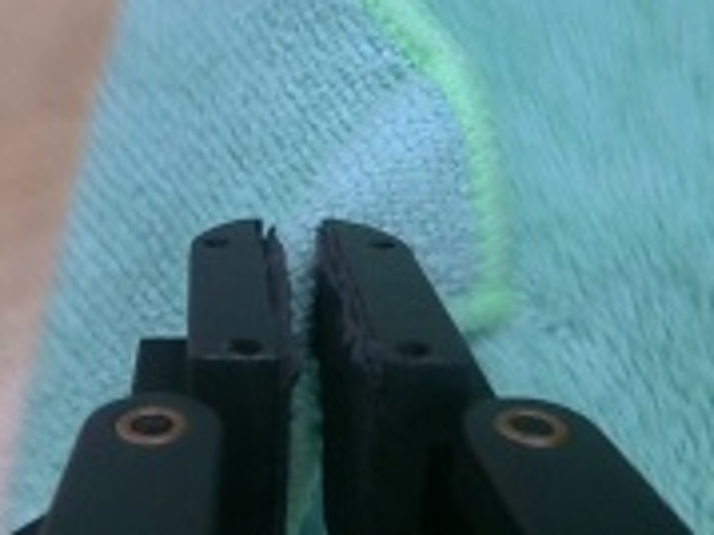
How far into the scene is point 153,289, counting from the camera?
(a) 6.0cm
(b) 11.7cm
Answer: b
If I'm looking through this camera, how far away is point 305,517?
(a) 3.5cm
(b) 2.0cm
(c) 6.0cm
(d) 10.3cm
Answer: d
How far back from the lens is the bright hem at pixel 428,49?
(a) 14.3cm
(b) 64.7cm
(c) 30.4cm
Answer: a
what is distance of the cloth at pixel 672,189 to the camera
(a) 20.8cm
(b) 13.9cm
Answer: b
